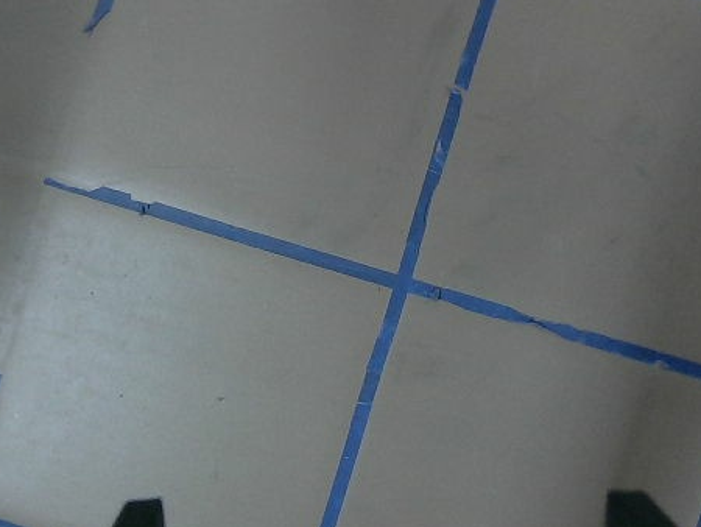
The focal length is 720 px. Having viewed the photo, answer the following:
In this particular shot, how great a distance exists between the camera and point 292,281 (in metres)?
0.48

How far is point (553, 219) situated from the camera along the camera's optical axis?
0.47 metres

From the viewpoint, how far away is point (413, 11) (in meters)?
0.47

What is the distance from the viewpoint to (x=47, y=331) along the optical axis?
0.48 metres

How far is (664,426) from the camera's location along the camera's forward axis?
481mm

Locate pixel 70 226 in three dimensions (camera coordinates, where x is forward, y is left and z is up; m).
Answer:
(0.479, 0.188, 0.025)

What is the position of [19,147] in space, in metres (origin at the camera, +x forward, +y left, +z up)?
(0.477, 0.223, 0.078)

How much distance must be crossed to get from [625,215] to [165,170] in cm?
30.4

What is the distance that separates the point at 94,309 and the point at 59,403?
2.68 inches

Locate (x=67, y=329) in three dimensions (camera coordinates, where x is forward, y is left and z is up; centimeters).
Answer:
(48.3, 19.1, -4.5)

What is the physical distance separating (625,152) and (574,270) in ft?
0.28

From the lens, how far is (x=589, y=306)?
0.48 meters

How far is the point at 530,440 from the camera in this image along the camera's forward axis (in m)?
0.48

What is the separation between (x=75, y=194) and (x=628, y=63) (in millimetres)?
375

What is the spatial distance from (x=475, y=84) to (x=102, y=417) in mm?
334

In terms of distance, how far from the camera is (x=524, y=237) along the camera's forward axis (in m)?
0.48

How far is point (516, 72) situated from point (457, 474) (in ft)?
0.88

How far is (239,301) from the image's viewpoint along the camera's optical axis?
0.48m
